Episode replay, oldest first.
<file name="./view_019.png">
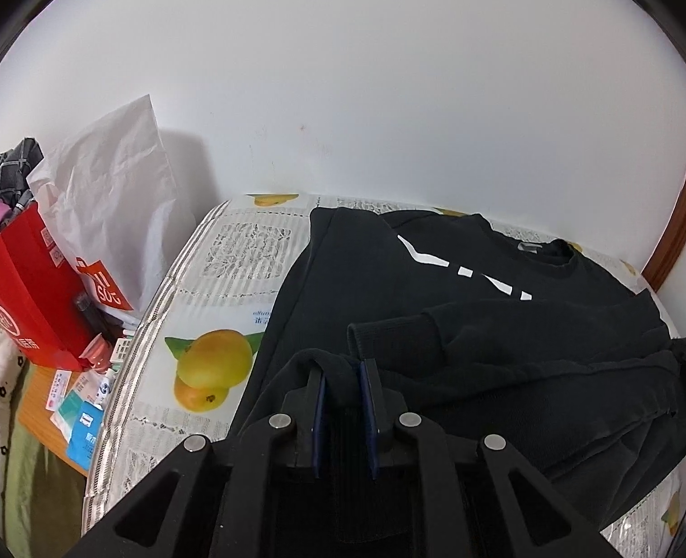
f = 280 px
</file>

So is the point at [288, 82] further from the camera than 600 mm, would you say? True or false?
False
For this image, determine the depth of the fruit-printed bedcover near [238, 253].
Around 256 mm.
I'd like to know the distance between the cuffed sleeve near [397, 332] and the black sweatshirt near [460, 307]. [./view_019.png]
Roughly 58 mm.
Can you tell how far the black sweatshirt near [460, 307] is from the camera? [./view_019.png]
Roughly 184 mm from the viewpoint.
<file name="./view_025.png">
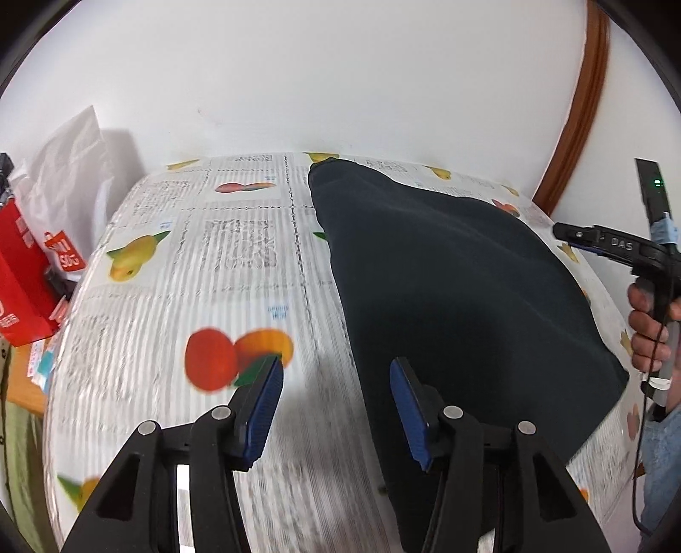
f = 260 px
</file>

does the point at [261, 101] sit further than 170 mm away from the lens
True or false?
True
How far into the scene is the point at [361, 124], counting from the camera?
Maybe 396 mm.
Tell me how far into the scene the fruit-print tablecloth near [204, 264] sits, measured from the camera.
Depth: 225 mm.
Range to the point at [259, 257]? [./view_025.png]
Looks like 241 mm.
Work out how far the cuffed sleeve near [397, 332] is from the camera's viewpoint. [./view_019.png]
The cuffed sleeve near [397, 332] sits about 158 mm away.
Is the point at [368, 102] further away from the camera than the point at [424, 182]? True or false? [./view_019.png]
False
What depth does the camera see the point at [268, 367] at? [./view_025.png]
104 mm or so.
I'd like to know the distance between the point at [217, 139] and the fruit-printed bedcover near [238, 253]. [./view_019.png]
Just about 179 mm.
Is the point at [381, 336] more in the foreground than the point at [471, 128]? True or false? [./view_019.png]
True
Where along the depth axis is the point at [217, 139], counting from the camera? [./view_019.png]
It's about 307 mm away.
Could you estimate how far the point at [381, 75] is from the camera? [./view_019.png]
The depth is 258 mm.
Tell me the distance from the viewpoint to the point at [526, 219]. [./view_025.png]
Depth: 418 mm.
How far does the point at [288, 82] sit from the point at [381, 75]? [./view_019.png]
About 107 mm, straight-line.
